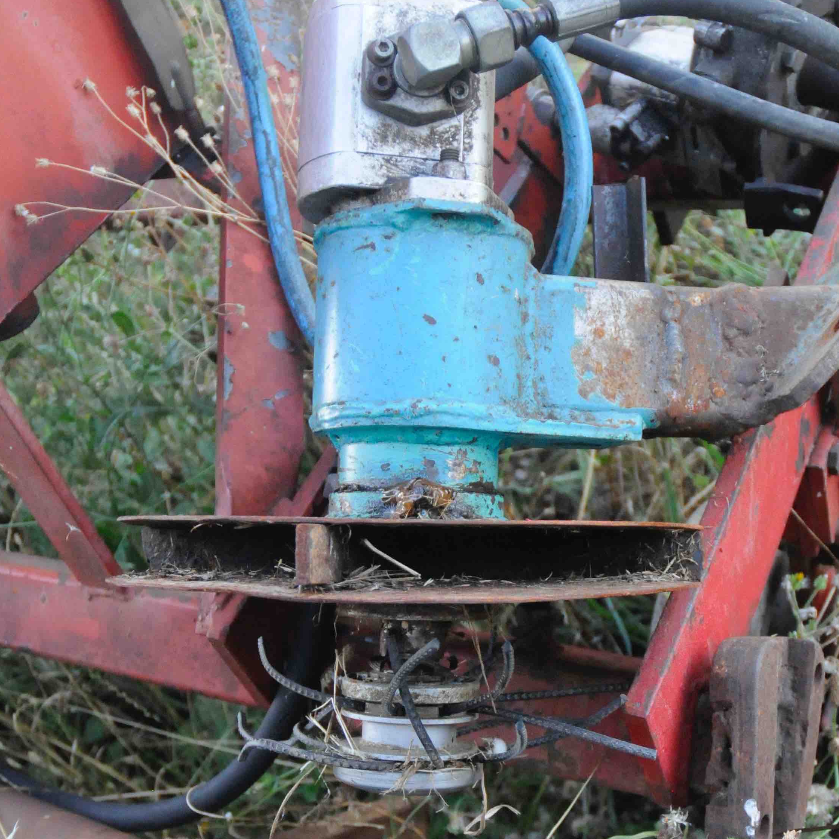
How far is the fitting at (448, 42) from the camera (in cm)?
66.0
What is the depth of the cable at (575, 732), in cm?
69.5
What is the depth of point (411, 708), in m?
0.663
